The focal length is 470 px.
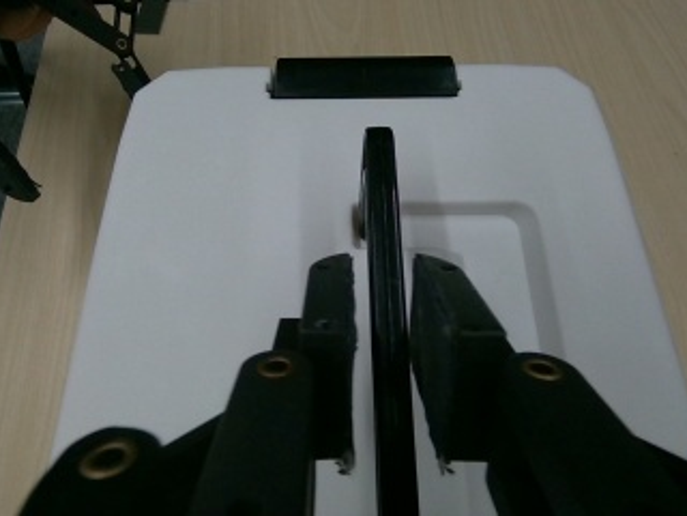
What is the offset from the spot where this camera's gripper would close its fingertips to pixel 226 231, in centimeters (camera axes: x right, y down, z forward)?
(-3.9, -1.4, 1.7)

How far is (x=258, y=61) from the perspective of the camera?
37.1 centimetres

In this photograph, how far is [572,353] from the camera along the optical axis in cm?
11.4

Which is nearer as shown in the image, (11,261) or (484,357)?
(484,357)

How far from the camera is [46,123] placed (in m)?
0.344

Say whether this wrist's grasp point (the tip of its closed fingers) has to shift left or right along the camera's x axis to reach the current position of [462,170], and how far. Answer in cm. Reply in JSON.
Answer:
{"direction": "right", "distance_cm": 3.1}

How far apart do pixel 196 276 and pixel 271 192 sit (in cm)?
3.5

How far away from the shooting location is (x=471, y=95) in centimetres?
16.4

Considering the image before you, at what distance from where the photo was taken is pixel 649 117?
1.162 ft

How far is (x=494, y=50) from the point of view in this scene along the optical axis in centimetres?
37.7

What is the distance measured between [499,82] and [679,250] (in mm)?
227

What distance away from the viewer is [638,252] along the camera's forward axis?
5.25 inches

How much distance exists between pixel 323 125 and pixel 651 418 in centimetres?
12.1

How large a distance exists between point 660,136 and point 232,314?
36.5 centimetres

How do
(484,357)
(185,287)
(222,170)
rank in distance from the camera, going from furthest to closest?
(222,170)
(185,287)
(484,357)

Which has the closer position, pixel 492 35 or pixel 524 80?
pixel 524 80

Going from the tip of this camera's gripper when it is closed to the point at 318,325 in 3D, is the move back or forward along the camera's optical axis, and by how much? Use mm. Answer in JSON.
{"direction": "back", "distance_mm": 39}

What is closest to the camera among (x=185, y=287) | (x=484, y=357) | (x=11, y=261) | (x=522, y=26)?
(x=484, y=357)

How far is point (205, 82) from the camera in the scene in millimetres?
164

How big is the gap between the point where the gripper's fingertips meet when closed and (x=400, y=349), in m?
0.028

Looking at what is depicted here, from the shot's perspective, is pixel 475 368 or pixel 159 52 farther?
pixel 159 52

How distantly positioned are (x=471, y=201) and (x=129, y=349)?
10.2 cm

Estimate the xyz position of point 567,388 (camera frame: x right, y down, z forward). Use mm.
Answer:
(30, 17, 62)

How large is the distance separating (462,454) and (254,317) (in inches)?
2.39

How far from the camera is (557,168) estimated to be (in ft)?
0.492

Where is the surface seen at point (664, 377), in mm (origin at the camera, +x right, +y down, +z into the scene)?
(76, 28, 111)

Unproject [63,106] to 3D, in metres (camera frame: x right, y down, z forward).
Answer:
(-0.215, -0.116, 0.352)
